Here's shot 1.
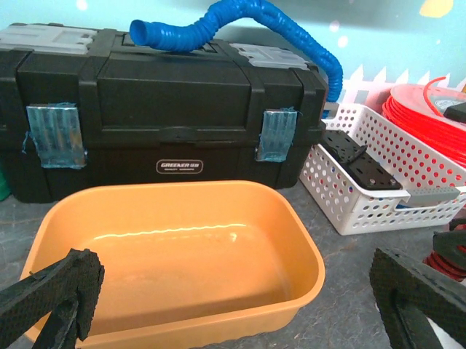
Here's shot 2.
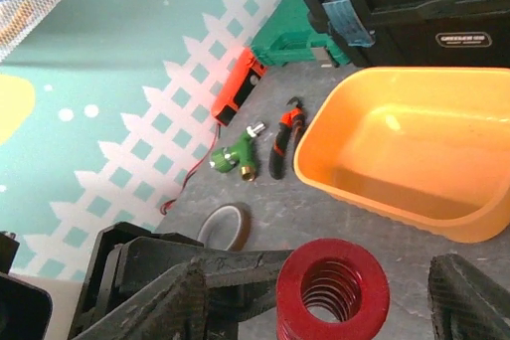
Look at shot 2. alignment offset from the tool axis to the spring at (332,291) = 0.01 m right / 0.01 m down
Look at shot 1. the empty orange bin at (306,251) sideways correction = 0.06 m right
